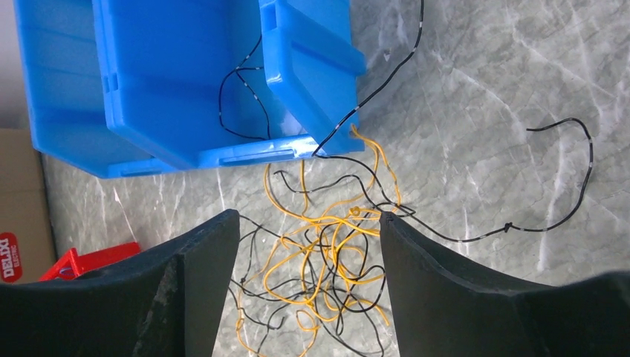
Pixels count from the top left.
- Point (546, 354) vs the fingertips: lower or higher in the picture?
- lower
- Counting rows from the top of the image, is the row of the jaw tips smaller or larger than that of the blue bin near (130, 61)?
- larger
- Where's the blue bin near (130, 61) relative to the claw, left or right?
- left
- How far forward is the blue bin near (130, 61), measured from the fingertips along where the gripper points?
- ~12.8 centimetres
